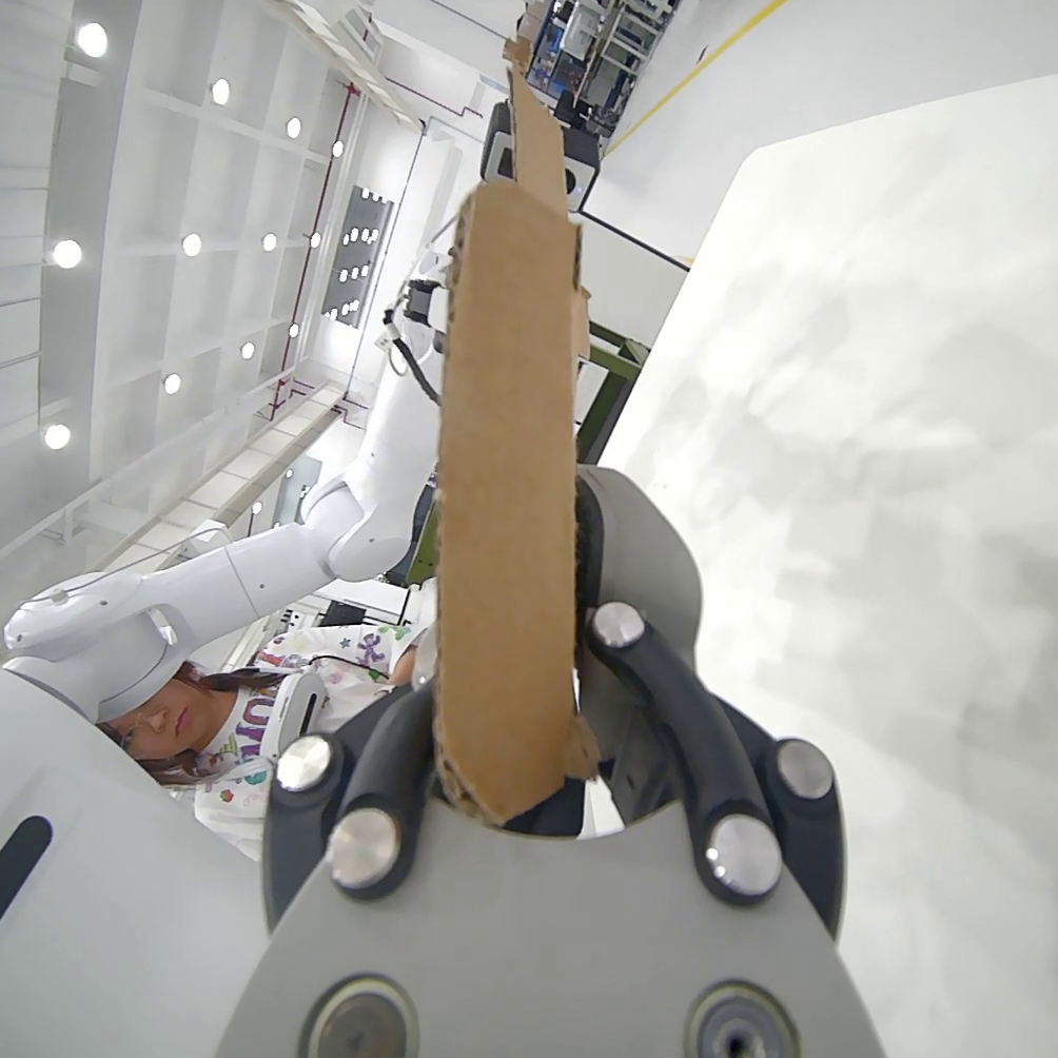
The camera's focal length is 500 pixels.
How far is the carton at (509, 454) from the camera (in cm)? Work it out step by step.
Physical size ≈ 9.8 cm
Opposite edges: (506, 178), (515, 817)
Size in pixels = √((515 - 506)² + (817 - 178)²) = 639 px
Depth = focal length · physical size / size in pixels = 500 · 9.8 / 639 = 7.7 cm
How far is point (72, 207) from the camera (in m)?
3.437
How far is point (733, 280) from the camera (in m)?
0.496
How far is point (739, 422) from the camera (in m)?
0.421
